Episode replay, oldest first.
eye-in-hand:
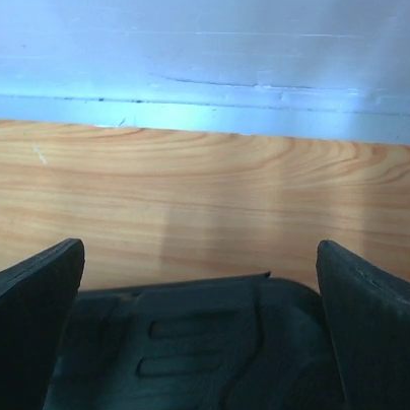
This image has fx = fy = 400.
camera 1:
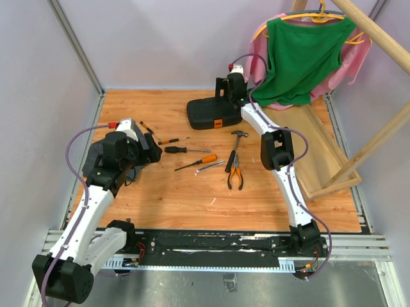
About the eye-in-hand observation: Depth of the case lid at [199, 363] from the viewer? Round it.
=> Somewhere near 0.13 meters.
